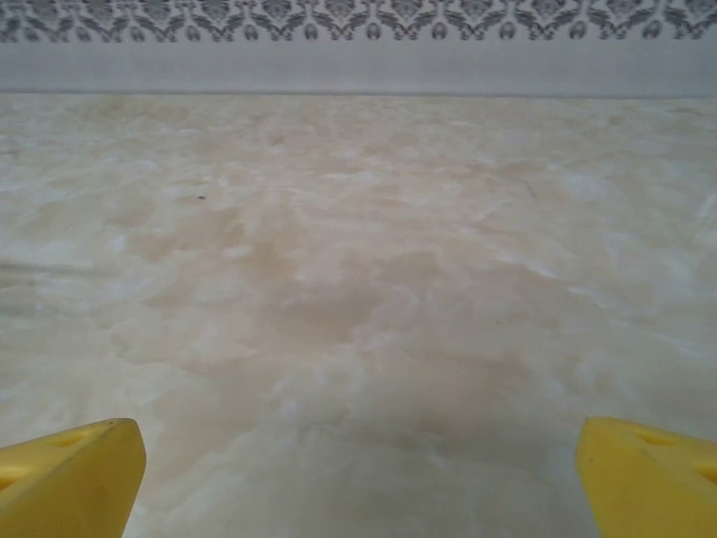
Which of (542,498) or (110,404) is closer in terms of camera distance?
(542,498)

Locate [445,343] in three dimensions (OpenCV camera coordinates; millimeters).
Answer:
(42, 34, 213)

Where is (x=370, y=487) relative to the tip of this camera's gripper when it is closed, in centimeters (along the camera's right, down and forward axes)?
(0.4, 4.7, 7.5)

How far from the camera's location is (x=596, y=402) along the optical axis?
7.37 inches

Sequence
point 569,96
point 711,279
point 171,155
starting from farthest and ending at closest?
point 569,96, point 171,155, point 711,279

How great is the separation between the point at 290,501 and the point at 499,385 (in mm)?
100

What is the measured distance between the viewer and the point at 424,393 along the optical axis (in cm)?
19.5

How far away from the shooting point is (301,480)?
172 millimetres

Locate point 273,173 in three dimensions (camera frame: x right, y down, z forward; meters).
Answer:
(-0.062, -0.074, 0.323)

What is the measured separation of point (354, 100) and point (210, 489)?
13.28 inches

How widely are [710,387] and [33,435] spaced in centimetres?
29.6

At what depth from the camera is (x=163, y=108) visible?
0.411 meters

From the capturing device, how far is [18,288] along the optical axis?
254 millimetres

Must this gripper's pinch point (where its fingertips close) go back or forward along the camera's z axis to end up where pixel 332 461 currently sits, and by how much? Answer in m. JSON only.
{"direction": "forward", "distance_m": 0.083}

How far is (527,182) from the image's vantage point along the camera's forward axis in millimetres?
301

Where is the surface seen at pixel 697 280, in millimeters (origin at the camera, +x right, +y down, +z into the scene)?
(180, 4, 232)

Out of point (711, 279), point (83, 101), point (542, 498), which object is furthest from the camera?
point (83, 101)

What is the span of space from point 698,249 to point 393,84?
289 mm

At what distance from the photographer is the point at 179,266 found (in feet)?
0.851

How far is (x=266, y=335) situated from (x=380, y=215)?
0.359ft

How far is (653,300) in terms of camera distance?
22.3 cm

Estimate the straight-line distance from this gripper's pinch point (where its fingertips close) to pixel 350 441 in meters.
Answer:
0.095

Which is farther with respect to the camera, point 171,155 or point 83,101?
point 83,101

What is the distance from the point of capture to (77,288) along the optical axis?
9.90 inches

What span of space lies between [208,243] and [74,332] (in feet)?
0.284

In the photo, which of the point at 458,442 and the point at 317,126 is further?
the point at 317,126

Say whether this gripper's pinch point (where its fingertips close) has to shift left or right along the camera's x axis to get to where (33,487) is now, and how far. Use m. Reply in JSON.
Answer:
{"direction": "left", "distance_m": 0.049}
